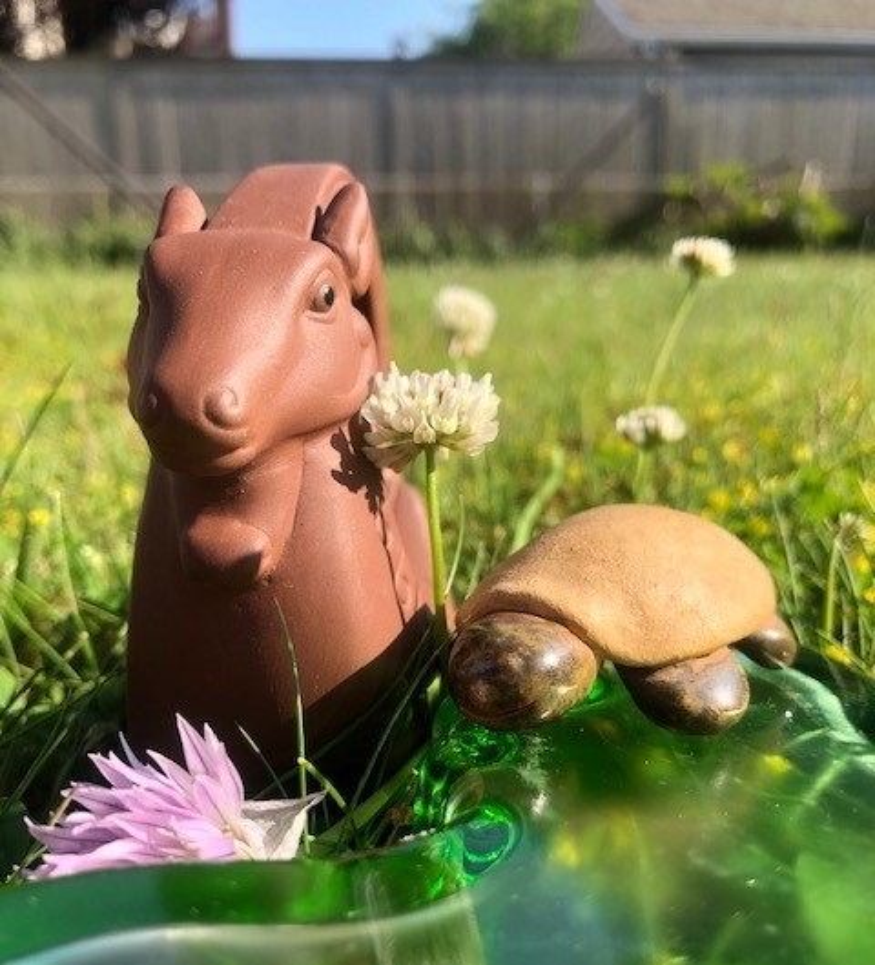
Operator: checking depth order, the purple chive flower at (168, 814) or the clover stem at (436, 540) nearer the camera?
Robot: purple chive flower
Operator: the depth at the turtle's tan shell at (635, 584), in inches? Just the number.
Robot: 9.5
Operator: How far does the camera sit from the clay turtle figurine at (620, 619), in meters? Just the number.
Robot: 0.239
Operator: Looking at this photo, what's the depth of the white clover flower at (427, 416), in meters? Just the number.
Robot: 0.257
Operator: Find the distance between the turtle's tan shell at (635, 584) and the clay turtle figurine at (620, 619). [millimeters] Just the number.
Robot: 6
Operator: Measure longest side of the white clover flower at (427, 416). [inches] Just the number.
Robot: 0.8
